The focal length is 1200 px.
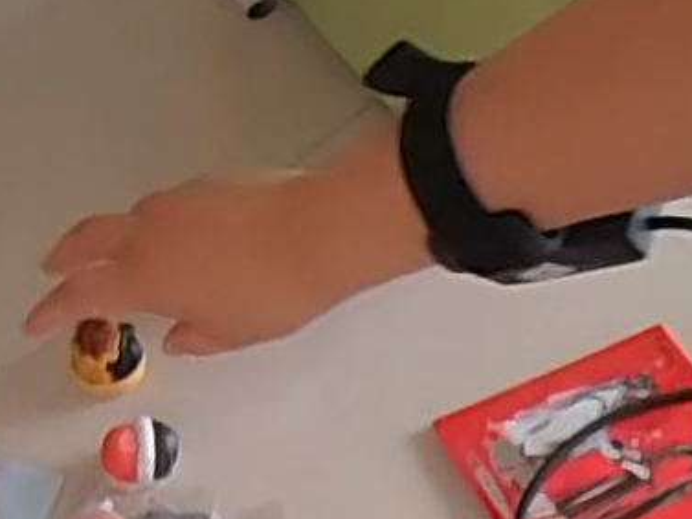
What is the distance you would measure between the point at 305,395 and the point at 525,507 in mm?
115

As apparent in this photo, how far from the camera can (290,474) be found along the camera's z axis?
1.831 ft

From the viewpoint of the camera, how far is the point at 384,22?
24.72 inches

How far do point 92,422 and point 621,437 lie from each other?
0.246m

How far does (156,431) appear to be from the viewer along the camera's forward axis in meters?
0.542

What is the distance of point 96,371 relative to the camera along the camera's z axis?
563mm

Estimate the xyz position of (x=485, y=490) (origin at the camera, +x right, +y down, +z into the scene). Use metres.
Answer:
(0.063, 0.105, 0.549)

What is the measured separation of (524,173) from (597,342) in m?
0.244

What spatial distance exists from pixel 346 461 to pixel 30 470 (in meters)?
0.148

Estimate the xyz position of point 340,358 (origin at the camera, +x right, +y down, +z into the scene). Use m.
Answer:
(-0.003, 0.048, 0.586)

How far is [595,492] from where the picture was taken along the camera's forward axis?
0.549 metres

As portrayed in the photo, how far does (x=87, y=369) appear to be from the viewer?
0.562 metres

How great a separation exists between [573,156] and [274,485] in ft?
0.833

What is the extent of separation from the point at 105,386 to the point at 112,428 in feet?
0.100

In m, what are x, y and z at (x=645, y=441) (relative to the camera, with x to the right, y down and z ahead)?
(0.136, 0.083, 0.564)

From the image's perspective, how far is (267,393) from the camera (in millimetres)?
581

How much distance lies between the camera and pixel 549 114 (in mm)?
362

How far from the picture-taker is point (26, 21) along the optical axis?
3.875 ft

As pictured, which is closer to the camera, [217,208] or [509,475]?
[217,208]

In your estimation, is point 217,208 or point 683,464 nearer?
point 217,208
